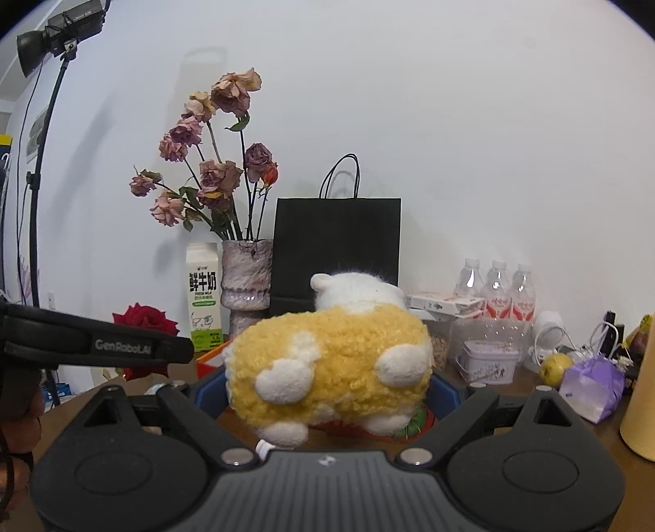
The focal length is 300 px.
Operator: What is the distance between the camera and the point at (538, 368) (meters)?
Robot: It's about 0.523 meters away.
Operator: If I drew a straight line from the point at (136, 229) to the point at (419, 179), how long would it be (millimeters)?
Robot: ~849 millimeters
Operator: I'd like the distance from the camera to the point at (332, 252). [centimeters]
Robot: Maybe 57.0 centimeters.
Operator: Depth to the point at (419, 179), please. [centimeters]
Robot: The camera is 60.8 centimeters from the point at (419, 179).
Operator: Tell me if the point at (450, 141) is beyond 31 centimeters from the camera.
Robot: yes
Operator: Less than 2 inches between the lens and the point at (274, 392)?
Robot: no
